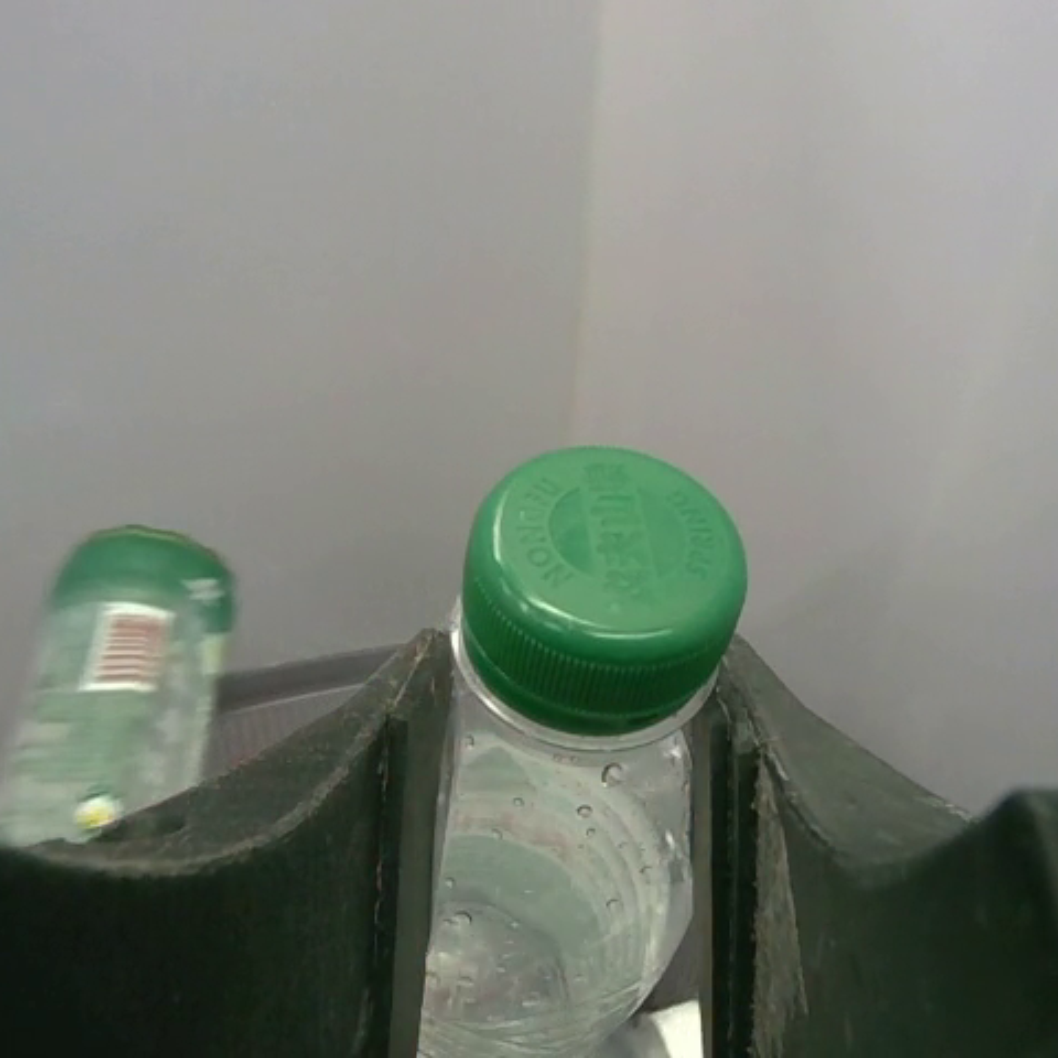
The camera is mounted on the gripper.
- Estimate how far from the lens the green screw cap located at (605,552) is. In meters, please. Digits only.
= 0.107
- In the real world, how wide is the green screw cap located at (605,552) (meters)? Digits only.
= 0.030
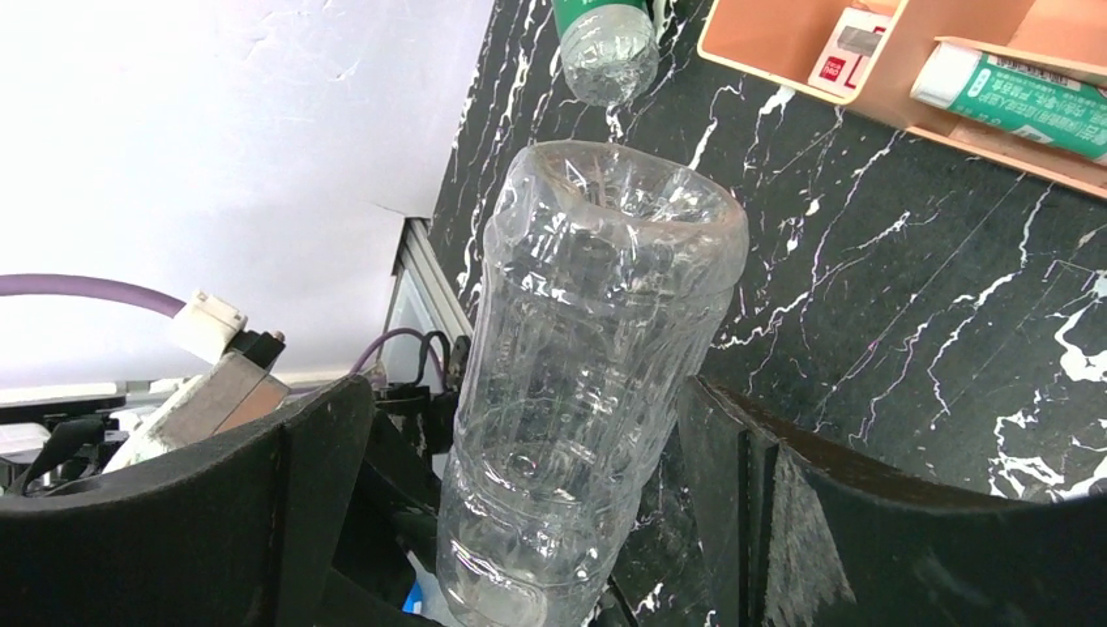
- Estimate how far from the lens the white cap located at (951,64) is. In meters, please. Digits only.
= 0.187
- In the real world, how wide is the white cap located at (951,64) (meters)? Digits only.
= 0.015
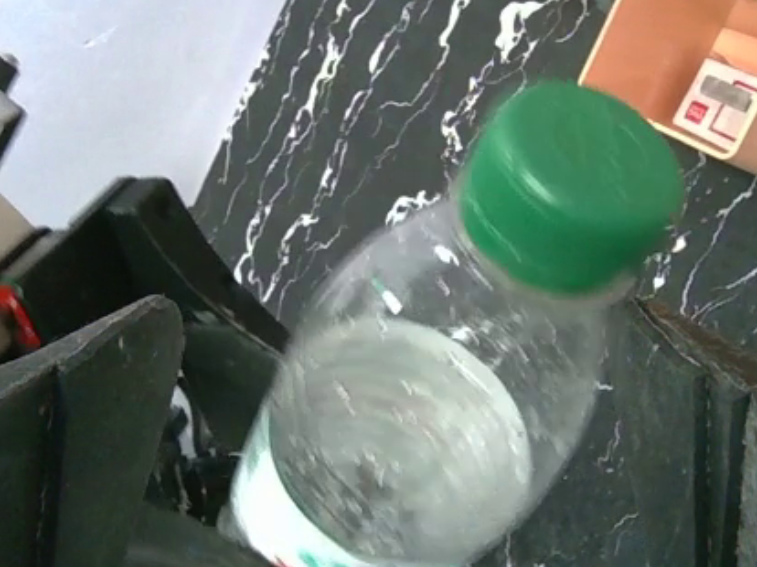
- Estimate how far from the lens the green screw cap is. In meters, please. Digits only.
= 0.108
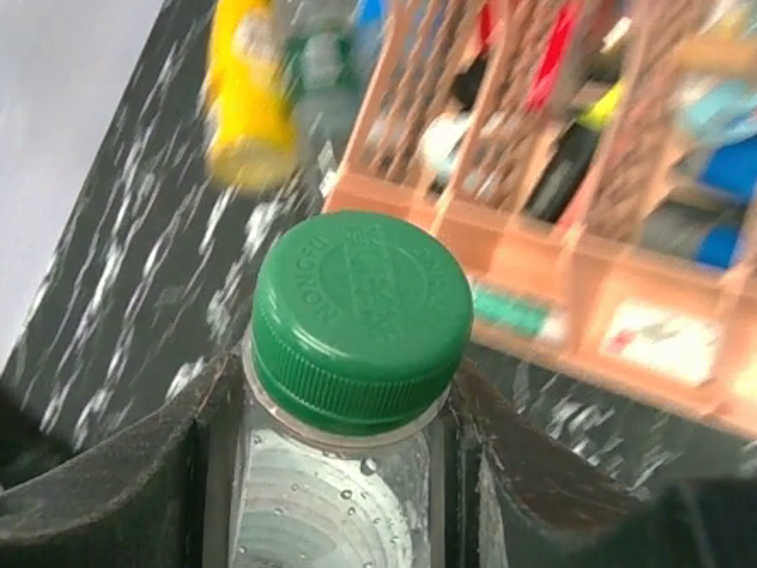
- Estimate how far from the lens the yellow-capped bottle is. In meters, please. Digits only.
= 0.566
